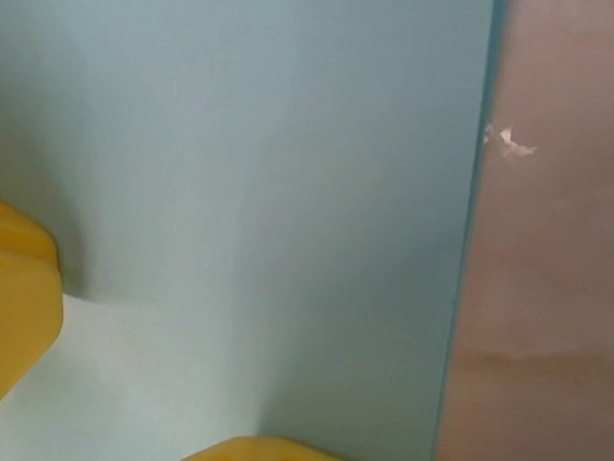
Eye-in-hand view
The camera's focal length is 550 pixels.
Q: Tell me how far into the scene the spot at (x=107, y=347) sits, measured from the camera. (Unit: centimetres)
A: 10.2
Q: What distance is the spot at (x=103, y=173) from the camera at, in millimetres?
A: 94
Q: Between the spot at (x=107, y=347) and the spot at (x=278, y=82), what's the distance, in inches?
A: 2.4
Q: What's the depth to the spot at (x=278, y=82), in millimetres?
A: 77
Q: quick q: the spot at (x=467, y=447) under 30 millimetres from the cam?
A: no
